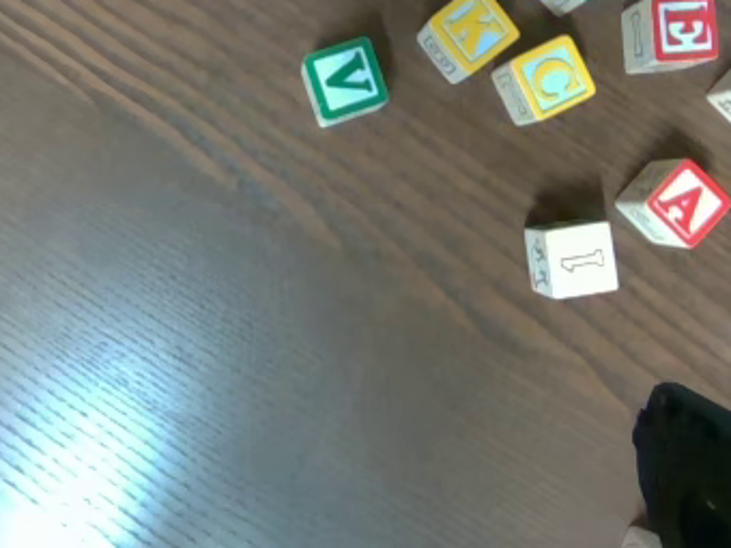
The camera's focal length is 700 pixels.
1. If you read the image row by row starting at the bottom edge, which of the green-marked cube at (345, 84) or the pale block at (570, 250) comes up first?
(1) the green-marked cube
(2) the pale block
(2)
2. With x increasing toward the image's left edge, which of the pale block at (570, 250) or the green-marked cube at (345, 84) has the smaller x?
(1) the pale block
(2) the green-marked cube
(1)
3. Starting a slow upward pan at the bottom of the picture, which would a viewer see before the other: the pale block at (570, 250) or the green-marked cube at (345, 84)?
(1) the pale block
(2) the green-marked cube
(1)
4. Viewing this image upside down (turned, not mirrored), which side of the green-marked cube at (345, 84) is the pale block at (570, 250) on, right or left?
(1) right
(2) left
(2)
